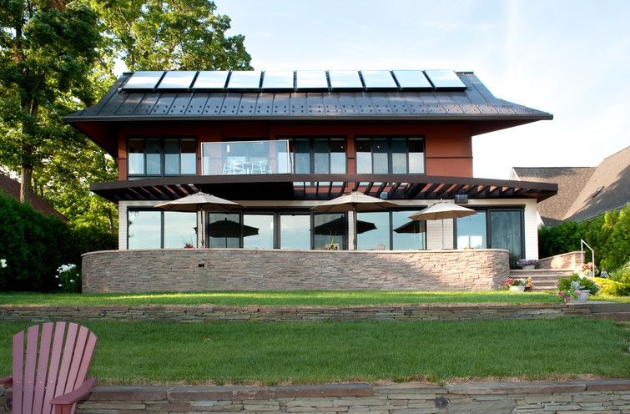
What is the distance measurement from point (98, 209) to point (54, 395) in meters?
24.4

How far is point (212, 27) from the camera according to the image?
89.9ft

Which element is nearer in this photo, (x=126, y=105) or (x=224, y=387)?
(x=224, y=387)

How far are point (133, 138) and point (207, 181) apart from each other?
4.52 m

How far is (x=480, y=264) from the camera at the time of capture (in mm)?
13817

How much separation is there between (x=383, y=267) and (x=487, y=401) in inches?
344

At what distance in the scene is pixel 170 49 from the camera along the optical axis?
2708cm

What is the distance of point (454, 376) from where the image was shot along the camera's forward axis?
5542mm

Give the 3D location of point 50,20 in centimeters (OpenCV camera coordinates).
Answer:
(-862, -607, 1881)

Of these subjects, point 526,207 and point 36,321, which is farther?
point 526,207

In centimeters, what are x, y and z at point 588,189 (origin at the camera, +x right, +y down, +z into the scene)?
(1239, -76, 2629)

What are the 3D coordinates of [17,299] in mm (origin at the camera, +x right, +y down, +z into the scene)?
(-5274, 1633, 10064)

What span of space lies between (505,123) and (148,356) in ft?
52.1

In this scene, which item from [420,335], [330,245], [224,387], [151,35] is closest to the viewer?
[224,387]

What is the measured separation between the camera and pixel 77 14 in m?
19.4

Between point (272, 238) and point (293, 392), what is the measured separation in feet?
42.5

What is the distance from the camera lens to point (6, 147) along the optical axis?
19113mm

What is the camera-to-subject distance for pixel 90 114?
1785cm

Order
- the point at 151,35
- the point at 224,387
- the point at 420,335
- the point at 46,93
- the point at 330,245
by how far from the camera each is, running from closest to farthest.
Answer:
the point at 224,387
the point at 420,335
the point at 330,245
the point at 46,93
the point at 151,35

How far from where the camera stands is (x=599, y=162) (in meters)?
28.7

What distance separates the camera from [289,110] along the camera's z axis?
743 inches

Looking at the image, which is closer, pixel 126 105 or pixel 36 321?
pixel 36 321

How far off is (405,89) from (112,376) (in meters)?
16.8
